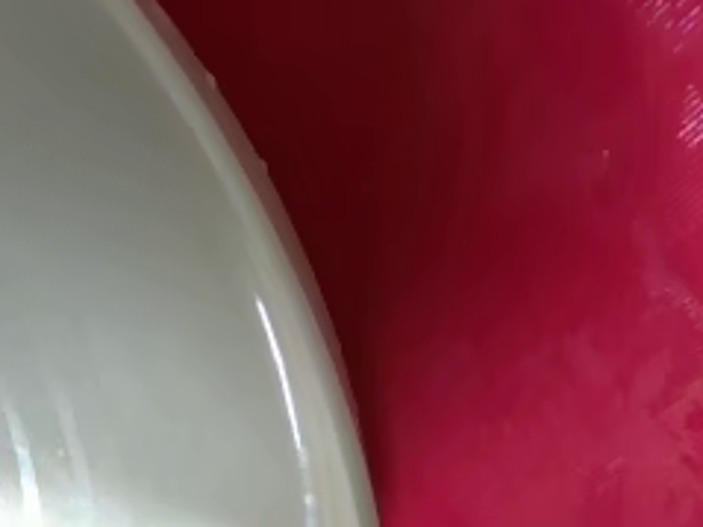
**I'd like the distance from the camera to the surface at (516, 104). A rough figure will do.**
about 3 in

**is the camera less than 2 in away from the surface at (360, 372)**
nope

**How far off is the surface at (213, 304) from whoever took this picture? A rough figure will do.**
about 4 in

